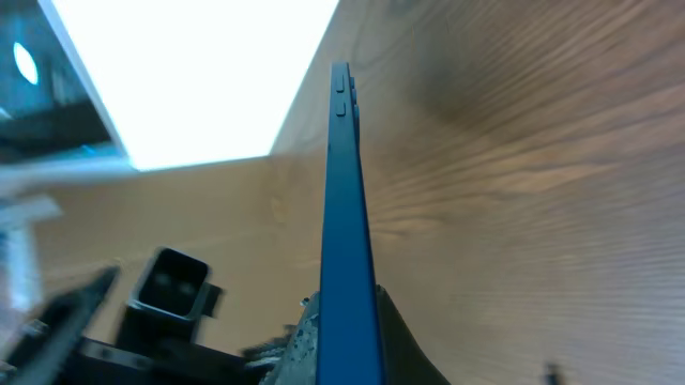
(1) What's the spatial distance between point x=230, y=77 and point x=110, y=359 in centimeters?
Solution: 54.6 centimetres
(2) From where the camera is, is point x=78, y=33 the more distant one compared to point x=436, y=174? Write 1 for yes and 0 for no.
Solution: 1
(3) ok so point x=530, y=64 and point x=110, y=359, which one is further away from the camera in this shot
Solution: point x=530, y=64
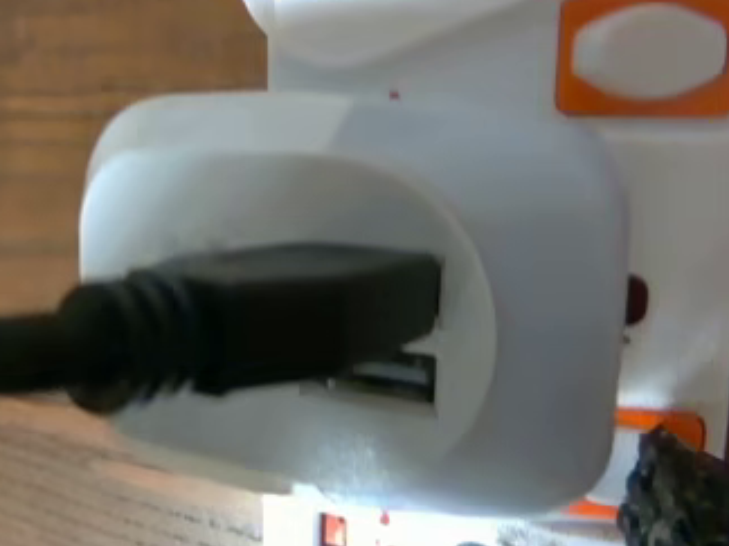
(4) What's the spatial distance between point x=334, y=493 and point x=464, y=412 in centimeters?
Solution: 1.9 centimetres
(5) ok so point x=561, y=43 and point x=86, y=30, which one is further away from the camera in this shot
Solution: point x=86, y=30
